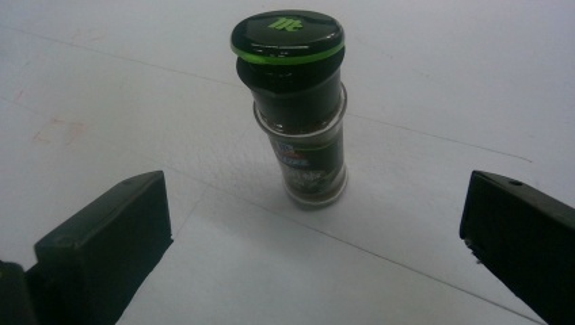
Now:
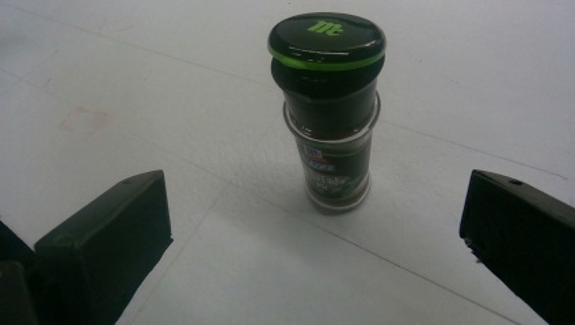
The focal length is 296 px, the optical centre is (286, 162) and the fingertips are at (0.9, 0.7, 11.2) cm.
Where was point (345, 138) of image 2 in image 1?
[314, 132]
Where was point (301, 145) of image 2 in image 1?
[274, 142]
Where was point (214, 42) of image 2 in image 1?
[189, 47]
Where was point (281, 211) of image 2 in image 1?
[261, 210]
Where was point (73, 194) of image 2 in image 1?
[51, 206]
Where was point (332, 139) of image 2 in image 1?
[302, 133]
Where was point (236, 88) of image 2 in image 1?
[212, 91]
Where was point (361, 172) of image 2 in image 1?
[335, 166]
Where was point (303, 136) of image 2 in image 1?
[274, 132]
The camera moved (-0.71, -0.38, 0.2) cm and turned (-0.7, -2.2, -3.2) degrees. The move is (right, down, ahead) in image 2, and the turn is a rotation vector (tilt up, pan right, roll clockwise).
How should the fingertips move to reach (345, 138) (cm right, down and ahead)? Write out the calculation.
In image 1: (314, 132)
Lens distortion: small
Without the rotation = (314, 132) rotated by (0.7, 2.2, 3.2) degrees = (327, 130)
Parallax in x = 327 - 345 = -18 px
Pixels from centre = 327 - 286 = 41 px
Depth = (focal length * move right - pixels from centre * move ahead) / parallax = (296 * (-0.71) - 41 * 0.2) / (-18) = (-210.16 - 8.2) / (-18) = -218.36 / (-18) = 12.1 cm
Right of the camera = (x - centre x) * depth / focal length = (345 - 286) * 12.1 / 296 = 2.4 cm
Down from the camera = (y - centre y) * depth / focal length = (138 - 162) * 12.1 / 296 = -1.0 cm
From the fingertips = (right, down, depth) - fingertips = (2.4, -1.0, 12.1) - (0.9, 0.7, 11.2) = (1.5, -1.7, 0.9) cm
Between the fingers? maybe
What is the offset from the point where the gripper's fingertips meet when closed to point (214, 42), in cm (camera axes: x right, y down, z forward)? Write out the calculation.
In image 1: (189, 47)
Lens distortion: small
Without the rotation = (189, 47) rotated by (0.7, 2.2, 3.2) degrees = (208, 39)
Parallax in x = 208 - 214 = -6 px, too small to triangulate
Depth by eye ≈ 30.2 cm
Right of the camera = (x - centre x) * depth / focal length = (214 - 286) * 30.2 / 296 = -7.3 cm
Down from the camera = (y - centre y) * depth / focal length = (42 - 162) * 30.2 / 296 = -12.2 cm
From the fingertips = (right, down, depth) - fingertips = (-7.3, -12.2, 30.2) - (0.9, 0.7, 11.2) = (-8.2, -12.9, 19.0) cm
Between the fingers? no
